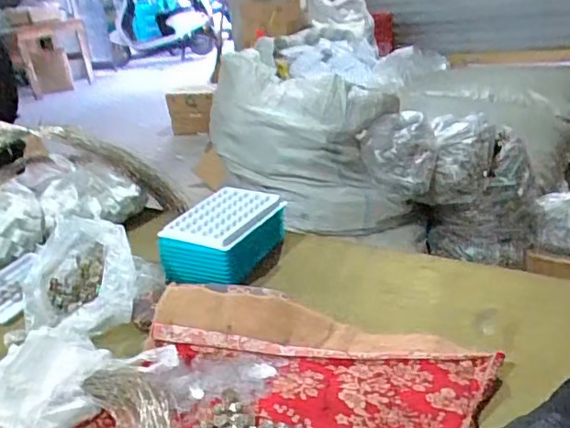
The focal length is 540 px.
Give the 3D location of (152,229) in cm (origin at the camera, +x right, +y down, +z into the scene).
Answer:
(-19.0, 2.2, 78.3)

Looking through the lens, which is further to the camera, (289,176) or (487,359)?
(289,176)

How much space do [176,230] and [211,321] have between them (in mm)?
146

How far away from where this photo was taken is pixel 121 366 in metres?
0.450

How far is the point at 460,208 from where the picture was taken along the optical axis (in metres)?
1.631

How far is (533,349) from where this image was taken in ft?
1.478

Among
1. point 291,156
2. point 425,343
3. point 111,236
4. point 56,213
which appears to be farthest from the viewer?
point 291,156

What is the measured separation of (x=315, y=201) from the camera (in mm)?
1651

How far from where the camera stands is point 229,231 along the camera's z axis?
59.0cm

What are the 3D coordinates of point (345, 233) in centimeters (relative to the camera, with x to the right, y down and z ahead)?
(18.8, 6.1, 169.2)

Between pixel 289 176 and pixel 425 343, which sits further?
pixel 289 176

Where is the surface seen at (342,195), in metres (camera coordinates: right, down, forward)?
(0.174, -0.057, 1.636)

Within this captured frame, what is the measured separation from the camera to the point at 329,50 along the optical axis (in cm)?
200.7

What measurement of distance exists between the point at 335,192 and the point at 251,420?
1.270 metres

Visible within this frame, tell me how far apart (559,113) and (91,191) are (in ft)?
7.837

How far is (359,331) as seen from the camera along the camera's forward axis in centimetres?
46.9

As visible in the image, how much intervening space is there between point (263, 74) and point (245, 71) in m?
0.113

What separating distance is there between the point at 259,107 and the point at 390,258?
3.845ft

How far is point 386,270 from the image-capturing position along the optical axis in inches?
22.67

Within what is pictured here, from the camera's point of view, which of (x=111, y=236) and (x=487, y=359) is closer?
(x=487, y=359)

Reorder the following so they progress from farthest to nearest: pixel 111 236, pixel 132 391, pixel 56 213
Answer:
pixel 56 213
pixel 111 236
pixel 132 391

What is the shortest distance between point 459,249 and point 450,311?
1.262 meters

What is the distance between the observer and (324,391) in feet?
1.361
